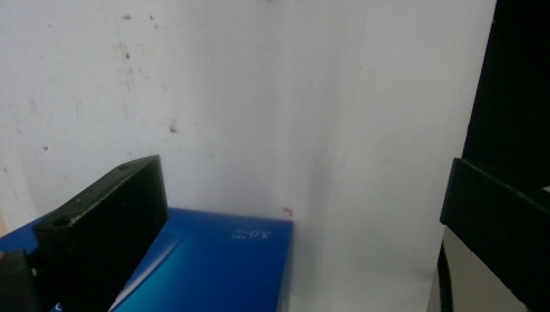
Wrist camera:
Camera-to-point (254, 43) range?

Somewhere near 23.1 centimetres.

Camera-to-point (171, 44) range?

Somewhere near 24.3 centimetres.

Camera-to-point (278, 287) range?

Somewhere near 20.0 centimetres.

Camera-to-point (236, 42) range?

Somewhere near 23.3 centimetres.

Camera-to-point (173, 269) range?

Somewhere near 21.6 centimetres.

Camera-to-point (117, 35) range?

Somewhere near 24.8 centimetres.

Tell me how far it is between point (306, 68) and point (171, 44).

Approximately 11.8 centimetres.

